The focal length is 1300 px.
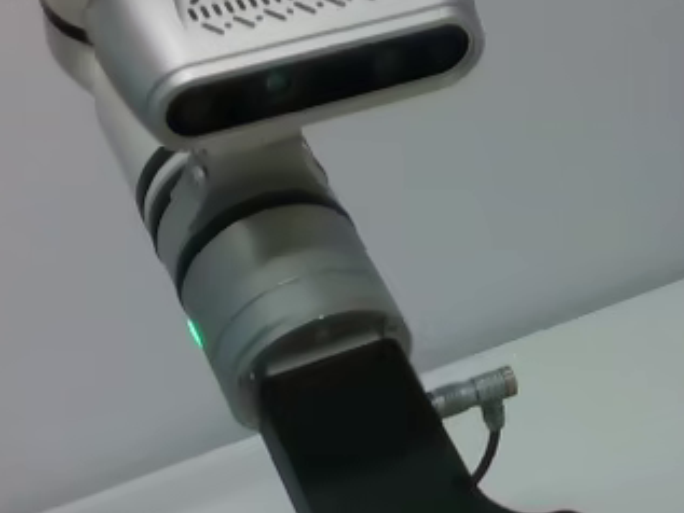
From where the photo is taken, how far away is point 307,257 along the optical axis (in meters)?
0.37

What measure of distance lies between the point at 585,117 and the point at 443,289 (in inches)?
5.95

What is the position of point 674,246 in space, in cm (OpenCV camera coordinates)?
(23.5, -0.8, 91.2)

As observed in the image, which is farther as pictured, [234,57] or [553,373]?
[553,373]

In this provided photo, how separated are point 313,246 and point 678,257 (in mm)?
591

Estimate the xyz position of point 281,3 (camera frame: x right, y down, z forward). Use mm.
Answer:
(-14, -60, 322)

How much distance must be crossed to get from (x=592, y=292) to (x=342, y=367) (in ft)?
1.89

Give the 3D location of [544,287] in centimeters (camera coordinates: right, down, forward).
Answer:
(14.0, 2.1, 89.9)

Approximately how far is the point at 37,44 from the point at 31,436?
0.784 ft

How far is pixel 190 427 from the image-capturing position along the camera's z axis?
0.86 meters

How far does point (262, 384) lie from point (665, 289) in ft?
1.96

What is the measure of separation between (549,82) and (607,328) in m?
0.17

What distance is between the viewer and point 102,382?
846 millimetres

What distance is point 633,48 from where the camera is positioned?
87.8 cm

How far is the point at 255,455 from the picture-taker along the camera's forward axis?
0.81 m

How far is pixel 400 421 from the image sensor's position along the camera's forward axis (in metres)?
0.34

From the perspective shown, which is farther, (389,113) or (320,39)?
(389,113)

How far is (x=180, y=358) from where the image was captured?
0.86 m

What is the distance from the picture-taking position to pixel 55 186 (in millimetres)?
820

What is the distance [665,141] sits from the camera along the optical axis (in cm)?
89.6
